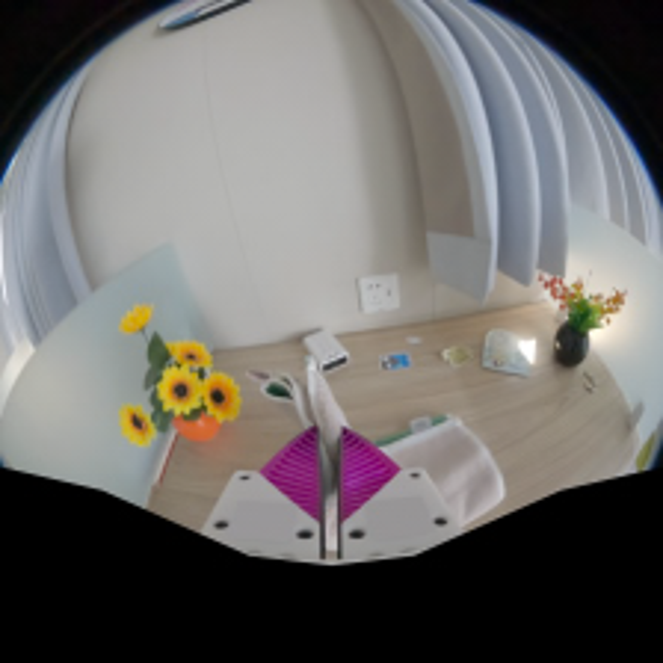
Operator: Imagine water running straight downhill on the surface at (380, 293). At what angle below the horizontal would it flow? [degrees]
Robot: 90°
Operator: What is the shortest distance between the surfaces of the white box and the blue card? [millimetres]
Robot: 65 millimeters
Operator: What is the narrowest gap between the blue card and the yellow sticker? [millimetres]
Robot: 72 millimeters
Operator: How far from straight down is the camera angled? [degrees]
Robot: 56°
